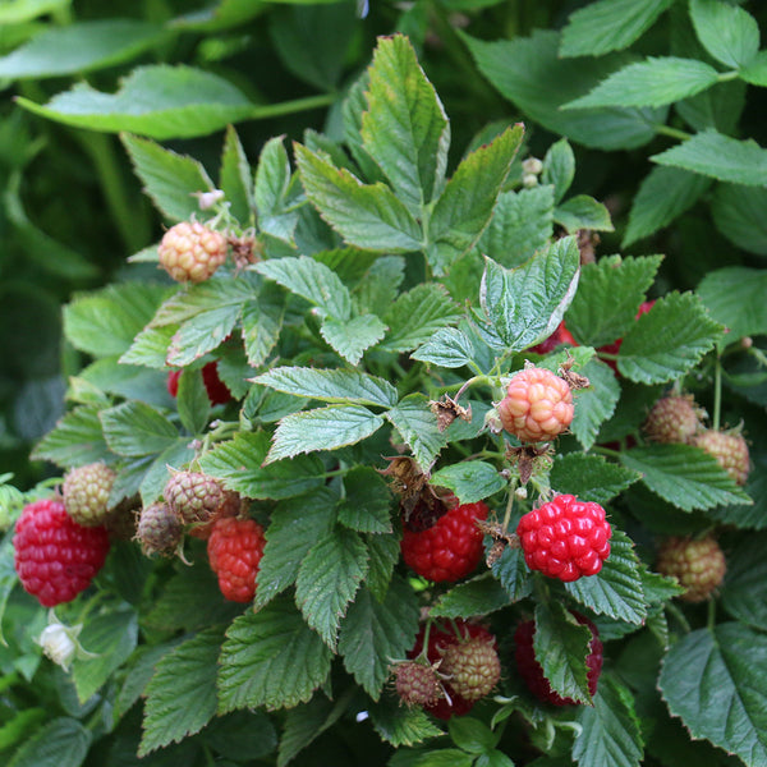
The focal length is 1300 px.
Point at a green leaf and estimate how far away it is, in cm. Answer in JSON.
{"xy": [405, 124], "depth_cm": 29.6}
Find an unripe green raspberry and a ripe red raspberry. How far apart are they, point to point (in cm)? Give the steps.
Unripe green raspberry: at (88, 494), depth ≈ 30.5 cm
Ripe red raspberry: at (56, 552), depth ≈ 31.0 cm
Offset in the image plane ≈ 1.7 cm
Depth offset = 31.0 - 30.5 = 0.5 cm
Distance = √(offset in the image plane² + depth offset²) = √(1.7² + 0.5²) = 1.8 cm
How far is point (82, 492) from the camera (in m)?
0.305
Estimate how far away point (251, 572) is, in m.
0.284
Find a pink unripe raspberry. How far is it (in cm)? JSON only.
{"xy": [536, 405], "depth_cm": 24.2}
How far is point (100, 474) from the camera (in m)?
0.308
